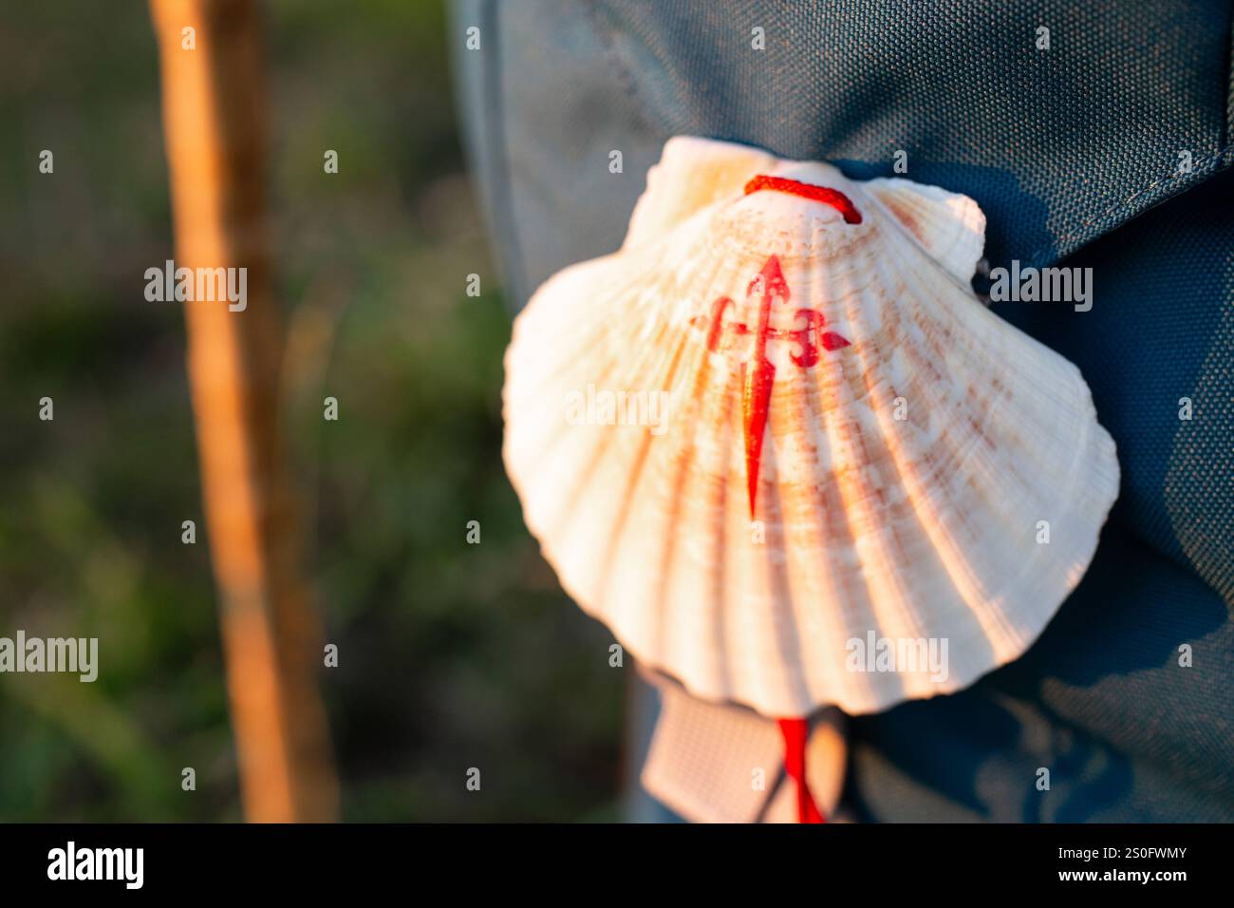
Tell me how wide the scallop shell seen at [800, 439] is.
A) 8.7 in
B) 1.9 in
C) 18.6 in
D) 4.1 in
D
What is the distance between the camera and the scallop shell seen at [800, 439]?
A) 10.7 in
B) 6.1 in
A
